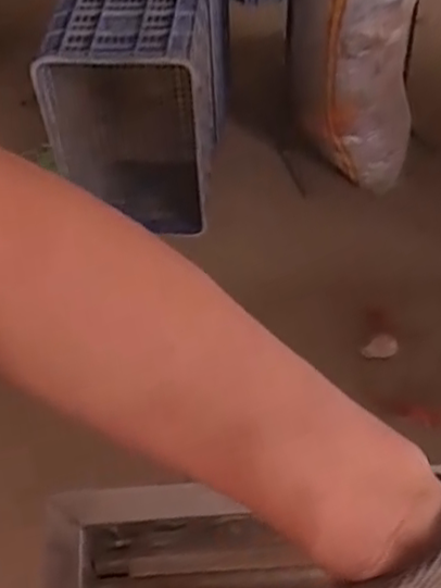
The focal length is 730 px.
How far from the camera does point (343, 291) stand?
1.73 meters

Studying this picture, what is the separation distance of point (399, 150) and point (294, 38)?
1.324 ft

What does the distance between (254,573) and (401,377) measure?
114.6 cm

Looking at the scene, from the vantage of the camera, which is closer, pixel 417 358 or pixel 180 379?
pixel 180 379

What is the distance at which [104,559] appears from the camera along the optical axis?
0.51 m

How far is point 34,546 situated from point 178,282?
1192mm

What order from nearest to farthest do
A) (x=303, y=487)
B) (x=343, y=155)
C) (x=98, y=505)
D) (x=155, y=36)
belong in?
(x=303, y=487)
(x=98, y=505)
(x=155, y=36)
(x=343, y=155)

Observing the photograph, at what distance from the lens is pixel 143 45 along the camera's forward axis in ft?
5.22

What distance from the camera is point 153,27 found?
5.322 ft

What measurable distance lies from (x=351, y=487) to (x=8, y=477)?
1.21 m

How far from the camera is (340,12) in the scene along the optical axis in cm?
168.0

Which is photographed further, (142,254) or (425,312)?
(425,312)

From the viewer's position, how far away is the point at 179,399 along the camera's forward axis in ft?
0.87

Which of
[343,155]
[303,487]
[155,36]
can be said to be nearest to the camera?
[303,487]

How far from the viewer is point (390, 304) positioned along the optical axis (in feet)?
5.56

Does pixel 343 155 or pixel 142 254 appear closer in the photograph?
pixel 142 254

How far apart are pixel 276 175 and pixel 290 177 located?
0.146 ft

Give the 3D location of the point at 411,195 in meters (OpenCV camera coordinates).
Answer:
(0.508, -0.262, 1.972)

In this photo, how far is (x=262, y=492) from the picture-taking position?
0.26 m

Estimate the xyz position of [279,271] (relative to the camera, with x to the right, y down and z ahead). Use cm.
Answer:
(14.5, -5.4, 179.3)

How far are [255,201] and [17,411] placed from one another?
0.95 metres

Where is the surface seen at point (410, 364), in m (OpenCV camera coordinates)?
(0.417, 0.156, 1.603)

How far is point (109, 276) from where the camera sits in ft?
0.91
